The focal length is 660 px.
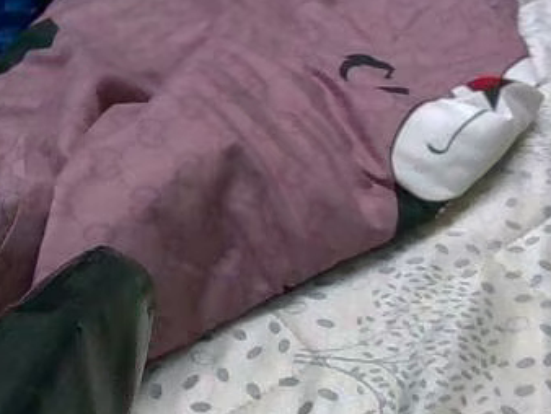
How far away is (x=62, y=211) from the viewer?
256 millimetres

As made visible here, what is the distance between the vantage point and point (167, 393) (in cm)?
28.1

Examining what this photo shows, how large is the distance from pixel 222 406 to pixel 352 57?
265mm

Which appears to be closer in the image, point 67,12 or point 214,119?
point 214,119

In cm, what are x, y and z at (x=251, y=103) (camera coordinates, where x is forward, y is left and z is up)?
(32.0, 1.1, 4.9)

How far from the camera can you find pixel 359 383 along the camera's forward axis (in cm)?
27.2

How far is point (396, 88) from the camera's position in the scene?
1.270ft

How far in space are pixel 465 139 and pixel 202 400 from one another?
0.597ft

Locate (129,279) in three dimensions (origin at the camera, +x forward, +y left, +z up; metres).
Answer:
(0.095, 0.021, -0.011)

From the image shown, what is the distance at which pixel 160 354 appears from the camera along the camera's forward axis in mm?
289

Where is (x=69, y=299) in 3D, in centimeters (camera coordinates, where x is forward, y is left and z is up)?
(8.0, 2.5, -1.1)

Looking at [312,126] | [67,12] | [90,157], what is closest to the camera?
[90,157]

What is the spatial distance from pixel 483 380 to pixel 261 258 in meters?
0.111

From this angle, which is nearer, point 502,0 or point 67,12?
point 502,0

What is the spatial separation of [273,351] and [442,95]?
190 mm

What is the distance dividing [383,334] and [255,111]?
12.0cm

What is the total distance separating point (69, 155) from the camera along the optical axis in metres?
0.285

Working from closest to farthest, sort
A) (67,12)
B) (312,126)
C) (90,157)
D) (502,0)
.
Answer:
1. (90,157)
2. (312,126)
3. (502,0)
4. (67,12)

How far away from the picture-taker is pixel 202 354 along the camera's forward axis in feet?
0.971

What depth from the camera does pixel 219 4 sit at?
1.737 ft

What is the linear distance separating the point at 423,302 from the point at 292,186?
0.081 m

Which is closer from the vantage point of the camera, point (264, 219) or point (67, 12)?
point (264, 219)

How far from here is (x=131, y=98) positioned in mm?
342
